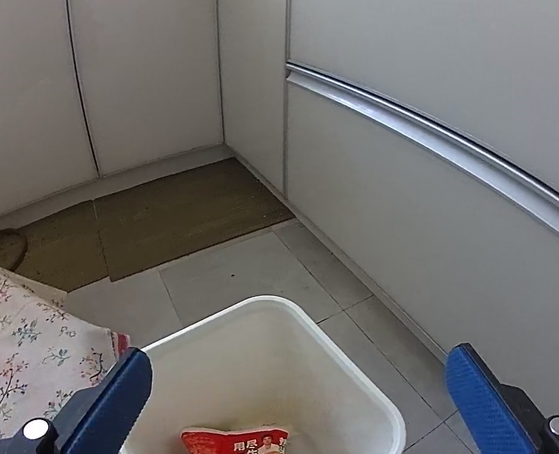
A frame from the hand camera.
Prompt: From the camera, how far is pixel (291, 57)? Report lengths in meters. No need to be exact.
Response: Approximately 0.65 m

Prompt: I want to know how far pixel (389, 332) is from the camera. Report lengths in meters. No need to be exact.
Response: Approximately 0.66 m

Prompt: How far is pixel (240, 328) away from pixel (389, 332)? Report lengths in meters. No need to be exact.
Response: Approximately 0.38 m

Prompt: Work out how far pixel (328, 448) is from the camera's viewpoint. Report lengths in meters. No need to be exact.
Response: Approximately 0.42 m

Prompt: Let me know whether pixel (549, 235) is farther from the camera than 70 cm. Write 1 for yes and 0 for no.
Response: 0

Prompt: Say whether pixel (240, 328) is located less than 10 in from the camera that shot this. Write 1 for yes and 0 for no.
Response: 0

